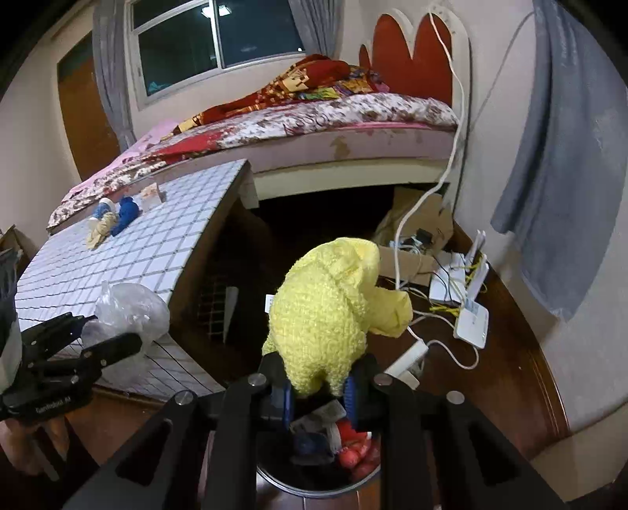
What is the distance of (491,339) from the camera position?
0.564m

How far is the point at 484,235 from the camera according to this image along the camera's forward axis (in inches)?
26.47

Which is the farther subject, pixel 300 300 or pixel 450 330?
pixel 450 330

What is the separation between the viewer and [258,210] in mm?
866

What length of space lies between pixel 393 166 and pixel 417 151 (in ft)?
0.331

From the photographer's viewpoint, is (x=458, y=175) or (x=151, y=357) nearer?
(x=151, y=357)

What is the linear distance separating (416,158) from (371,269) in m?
0.752

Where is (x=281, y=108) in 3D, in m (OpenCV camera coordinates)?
(-0.174, -0.805, 0.990)

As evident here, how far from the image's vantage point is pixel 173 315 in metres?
0.219

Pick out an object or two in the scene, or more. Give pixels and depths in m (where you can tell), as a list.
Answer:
- round bin (318, 483)
- tiled bench (130, 251): 0.330 m
- yellow cloth (330, 310): 0.090 m

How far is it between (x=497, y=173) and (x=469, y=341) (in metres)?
0.526

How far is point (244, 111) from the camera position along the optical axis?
1186 millimetres

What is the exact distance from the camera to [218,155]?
2.050 ft

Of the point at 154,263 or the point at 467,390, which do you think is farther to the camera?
the point at 467,390

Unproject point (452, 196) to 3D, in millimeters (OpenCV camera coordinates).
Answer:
(527, -289, 801)

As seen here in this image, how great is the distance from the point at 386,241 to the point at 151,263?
0.766 metres

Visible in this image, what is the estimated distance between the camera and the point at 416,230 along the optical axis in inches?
34.97

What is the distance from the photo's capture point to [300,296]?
0.319 ft
